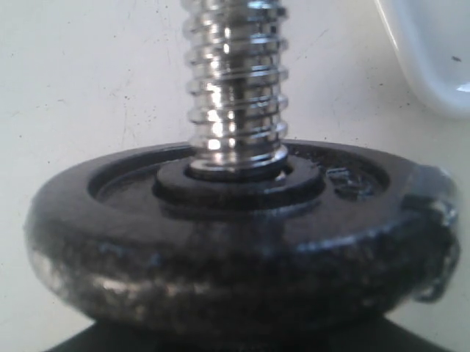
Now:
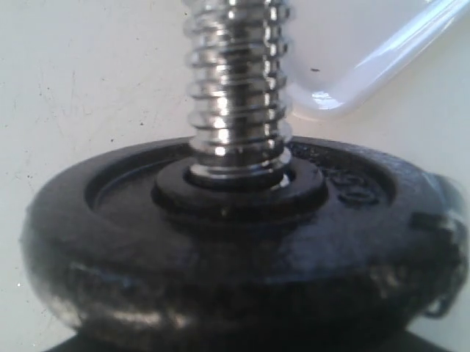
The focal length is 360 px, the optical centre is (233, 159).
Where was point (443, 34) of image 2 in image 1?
out of view
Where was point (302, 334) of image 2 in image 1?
on the gripper
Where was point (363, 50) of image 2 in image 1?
out of view
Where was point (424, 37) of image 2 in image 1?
out of view
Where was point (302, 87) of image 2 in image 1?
[438, 74]
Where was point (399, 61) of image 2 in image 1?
out of view
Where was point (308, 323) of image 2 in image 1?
on the gripper
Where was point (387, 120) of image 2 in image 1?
out of view
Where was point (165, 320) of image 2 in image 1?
on the gripper
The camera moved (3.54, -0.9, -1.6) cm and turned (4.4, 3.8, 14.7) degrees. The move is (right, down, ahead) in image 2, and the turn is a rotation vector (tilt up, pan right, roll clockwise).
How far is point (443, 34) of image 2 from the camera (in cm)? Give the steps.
Same point in image 1: out of view, so can't triangulate
Estimated depth ≈ 21.5 cm
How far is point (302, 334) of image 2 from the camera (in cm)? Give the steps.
Same point in image 1: it moves with the camera, so can't triangulate
Estimated depth ≈ 6.3 cm
